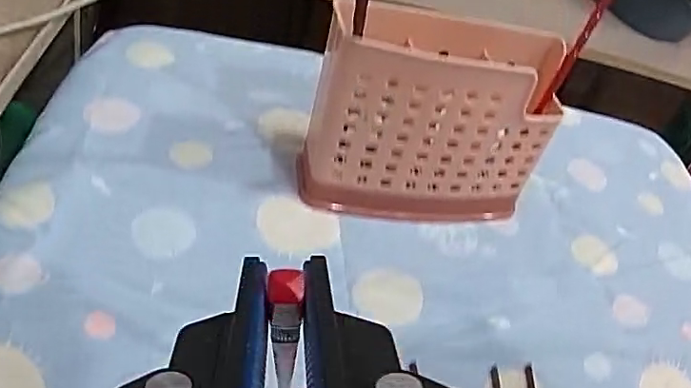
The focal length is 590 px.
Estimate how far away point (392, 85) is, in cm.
37.8
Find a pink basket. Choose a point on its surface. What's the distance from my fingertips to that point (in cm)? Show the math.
Where the fingertips would meet: pixel (283, 273), depth ≈ 13.1 cm
Pink basket: pixel (423, 124), depth ≈ 39.4 cm
Ahead = object depth − fingertip depth = 39.4 − 13.1 = 26.3 cm
Right of the fingertips ≈ 9.5 cm
Down from the fingertips ≈ -3.2 cm
Distance = √(ahead² + right² + down²) = √(26.3² + 9.5² + (-3.2)²) = 28.1 cm
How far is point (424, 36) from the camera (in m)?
0.422
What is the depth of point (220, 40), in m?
0.610
